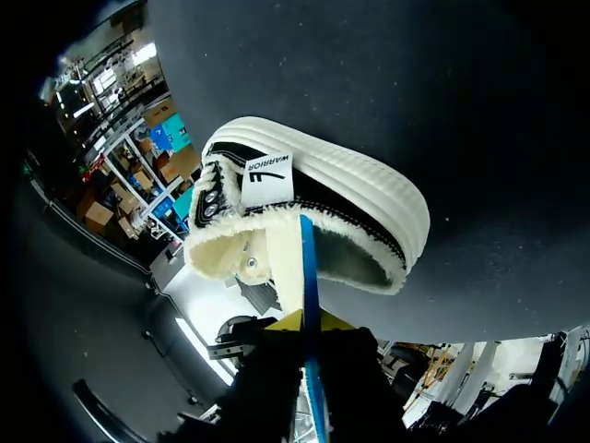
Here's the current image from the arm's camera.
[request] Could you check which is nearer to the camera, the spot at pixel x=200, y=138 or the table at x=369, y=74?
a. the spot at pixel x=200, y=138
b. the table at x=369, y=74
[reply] b
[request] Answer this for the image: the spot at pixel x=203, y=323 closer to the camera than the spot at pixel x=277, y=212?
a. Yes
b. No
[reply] b
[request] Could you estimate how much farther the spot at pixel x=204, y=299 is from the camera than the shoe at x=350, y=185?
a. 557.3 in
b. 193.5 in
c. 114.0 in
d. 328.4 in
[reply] c
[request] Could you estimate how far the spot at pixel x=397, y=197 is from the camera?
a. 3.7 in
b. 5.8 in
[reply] a
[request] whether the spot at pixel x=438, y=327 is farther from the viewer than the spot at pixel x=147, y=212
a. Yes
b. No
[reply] b
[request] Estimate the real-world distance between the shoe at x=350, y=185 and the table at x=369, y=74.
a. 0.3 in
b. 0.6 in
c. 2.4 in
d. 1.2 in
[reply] c
